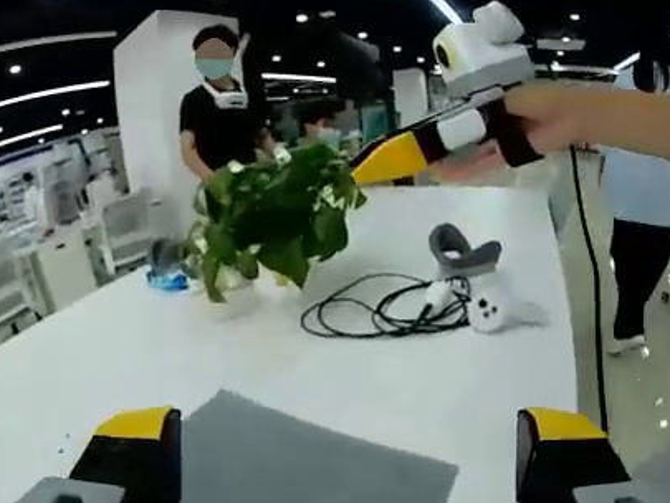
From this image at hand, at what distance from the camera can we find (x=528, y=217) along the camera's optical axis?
1.054 m

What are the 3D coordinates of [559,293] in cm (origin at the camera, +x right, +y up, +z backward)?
(43.7, -8.3, -58.0)

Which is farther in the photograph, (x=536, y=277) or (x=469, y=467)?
(x=536, y=277)

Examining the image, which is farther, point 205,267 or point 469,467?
point 205,267

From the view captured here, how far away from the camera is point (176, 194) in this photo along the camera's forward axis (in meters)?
2.802

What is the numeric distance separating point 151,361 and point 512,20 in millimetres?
697

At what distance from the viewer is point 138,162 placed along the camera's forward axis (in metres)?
3.113

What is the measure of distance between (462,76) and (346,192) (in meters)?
0.457

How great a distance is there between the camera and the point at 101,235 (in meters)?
2.224

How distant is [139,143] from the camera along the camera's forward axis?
9.893ft

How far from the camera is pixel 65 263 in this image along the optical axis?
78.76 inches

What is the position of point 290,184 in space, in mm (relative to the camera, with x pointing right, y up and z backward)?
(-81, 119, -616)

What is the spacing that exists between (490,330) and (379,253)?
433 millimetres

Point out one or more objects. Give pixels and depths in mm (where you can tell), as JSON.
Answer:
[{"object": "person", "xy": [219, 101], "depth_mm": 1466}, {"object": "black cable", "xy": [376, 311]}, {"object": "white table", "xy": [96, 348], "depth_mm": 599}, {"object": "white controller", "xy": [483, 290], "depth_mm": 545}, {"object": "potted green plant", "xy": [270, 217], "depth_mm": 614}]

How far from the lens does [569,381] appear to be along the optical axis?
1.218 feet

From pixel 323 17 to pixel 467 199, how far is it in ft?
11.969

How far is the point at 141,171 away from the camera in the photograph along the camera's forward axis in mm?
3103

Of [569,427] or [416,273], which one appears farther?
[416,273]
